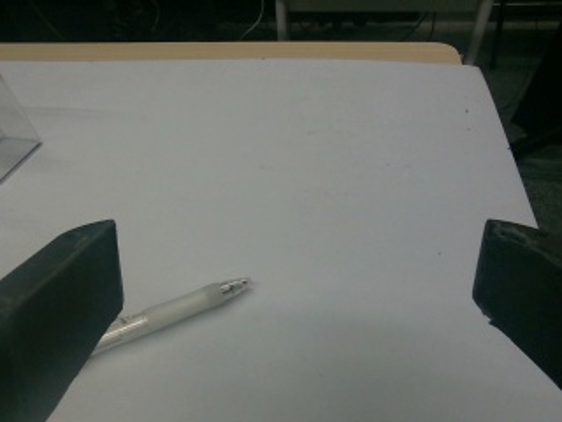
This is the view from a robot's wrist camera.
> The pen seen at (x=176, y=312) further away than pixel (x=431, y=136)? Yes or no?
no
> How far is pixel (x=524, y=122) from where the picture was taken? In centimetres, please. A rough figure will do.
approximately 116 centimetres
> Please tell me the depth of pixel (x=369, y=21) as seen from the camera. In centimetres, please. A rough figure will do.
approximately 184 centimetres
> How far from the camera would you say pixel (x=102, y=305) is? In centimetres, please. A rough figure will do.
approximately 8 centimetres
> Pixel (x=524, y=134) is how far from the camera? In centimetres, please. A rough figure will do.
approximately 119 centimetres
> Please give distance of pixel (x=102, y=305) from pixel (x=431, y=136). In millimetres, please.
approximately 265 millimetres
